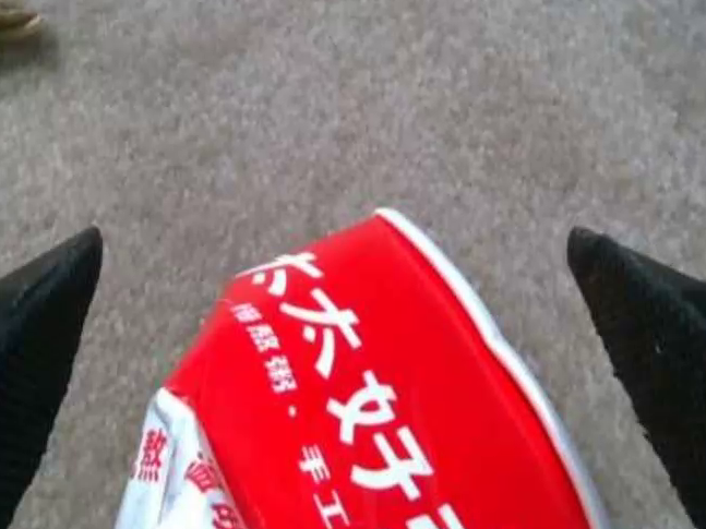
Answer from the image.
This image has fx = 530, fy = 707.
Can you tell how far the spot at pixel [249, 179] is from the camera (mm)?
198
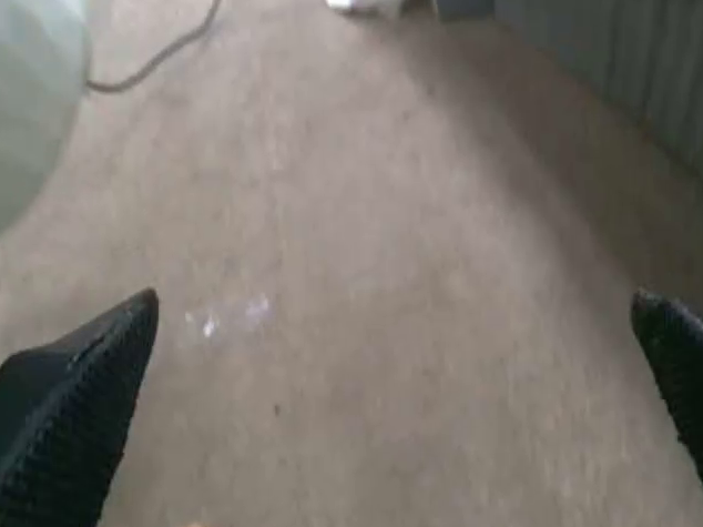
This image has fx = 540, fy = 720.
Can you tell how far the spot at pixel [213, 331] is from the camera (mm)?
531
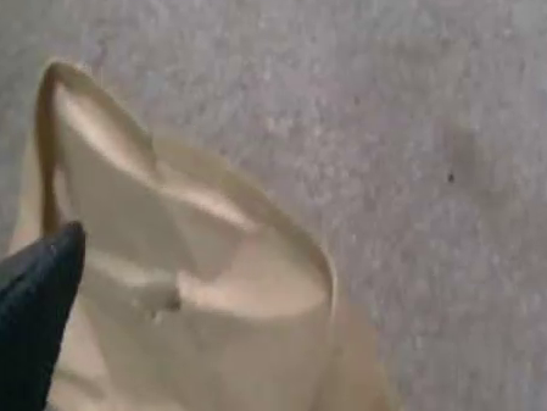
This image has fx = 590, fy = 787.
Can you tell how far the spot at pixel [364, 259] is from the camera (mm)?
246
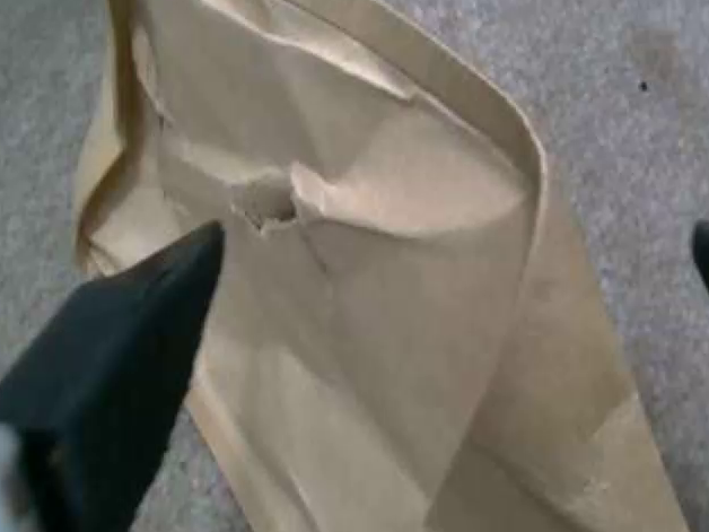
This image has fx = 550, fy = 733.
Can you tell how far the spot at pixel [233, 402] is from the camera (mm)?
168
